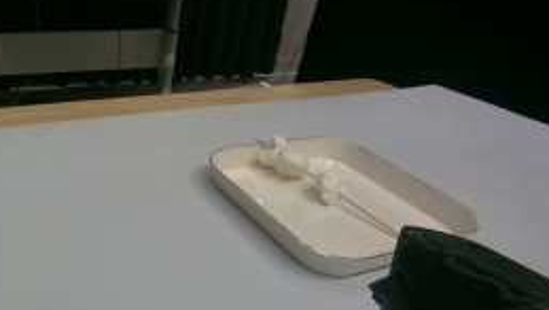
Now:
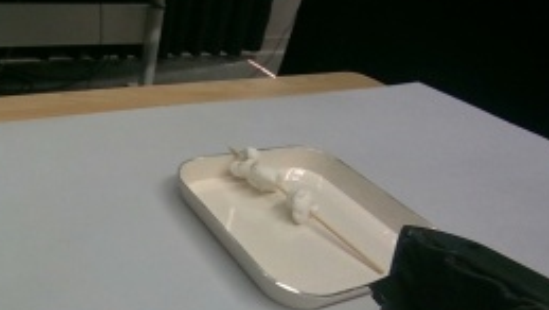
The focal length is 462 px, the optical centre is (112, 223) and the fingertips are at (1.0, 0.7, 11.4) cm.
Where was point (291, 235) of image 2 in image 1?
[321, 214]
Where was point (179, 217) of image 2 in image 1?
[211, 201]
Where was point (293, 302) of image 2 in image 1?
[330, 269]
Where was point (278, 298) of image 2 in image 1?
[315, 267]
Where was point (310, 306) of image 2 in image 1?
[346, 273]
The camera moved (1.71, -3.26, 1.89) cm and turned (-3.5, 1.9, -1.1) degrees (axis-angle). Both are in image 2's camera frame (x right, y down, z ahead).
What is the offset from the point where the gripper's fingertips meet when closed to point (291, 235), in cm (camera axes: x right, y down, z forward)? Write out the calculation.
In image 1: (321, 214)
Lens distortion: small
With the camera's turn undone = (321, 214) rotated by (3.5, -1.9, 1.1) degrees = (304, 190)
Disparity in y = 190 - 235 = -45 px
Pixels from centre = 190 - 223 = -33 px
Depth = (focal length × move down - pixels from centre × move ahead) / disparity = (462 × (-3.26) - (-33) × 1.89) / (-45) = (-1506.12 - (-62.37)) / (-45) = -1443.75 / (-45) = 32.1 cm
Right of the camera = (x - centre x) × depth / focal length = (291 - 112) × 32.1 / 462 = 12.4 cm
Down from the camera = (y - centre y) × depth / focal length = (235 - 223) × 32.1 / 462 = 0.8 cm
From the fingertips = (right, down, depth) - fingertips = (12.4, 0.8, 32.1) - (1.0, 0.7, 11.4) = (11.4, 0.1, 20.7) cm
Would closing now pinch that exact spot? no
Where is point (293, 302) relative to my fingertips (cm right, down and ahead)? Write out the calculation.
In image 1: (330, 269)
Lens distortion: small
With the camera's turn undone = (330, 269) rotated by (3.5, -1.9, 1.1) degrees = (310, 244)
Disparity in y = 244 - 302 = -58 px
Pixels from centre = 244 - 223 = 21 px
Depth = (focal length × move down - pixels from centre × move ahead) / disparity = (462 × (-3.26) - 21 × 1.89) / (-58) = (-1506.12 - 39.69) / (-58) = -1545.81 / (-58) = 26.7 cm
Right of the camera = (x - centre x) × depth / focal length = (293 - 112) × 26.7 / 462 = 10.5 cm
Down from the camera = (y - centre y) × depth / focal length = (302 - 223) × 26.7 / 462 = 4.6 cm
From the fingertips = (right, down, depth) - fingertips = (10.5, 4.6, 26.7) - (1.0, 0.7, 11.4) = (9.5, 3.9, 15.3) cm
Would closing now pinch that exact spot? no
